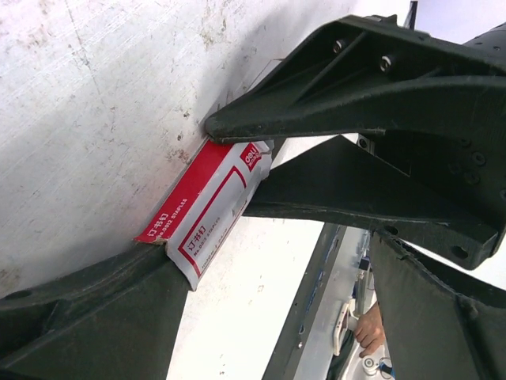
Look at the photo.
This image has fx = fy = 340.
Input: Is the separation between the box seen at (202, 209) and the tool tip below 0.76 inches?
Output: No
